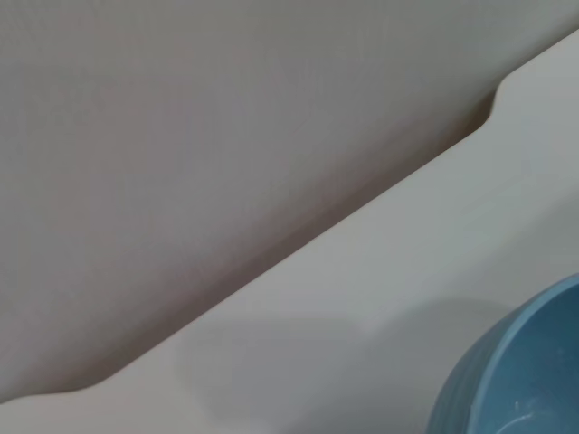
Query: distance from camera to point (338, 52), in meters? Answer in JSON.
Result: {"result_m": 0.291}
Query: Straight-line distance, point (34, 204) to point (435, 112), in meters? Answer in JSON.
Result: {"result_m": 0.283}
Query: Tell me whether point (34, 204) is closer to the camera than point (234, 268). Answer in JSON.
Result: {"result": true}
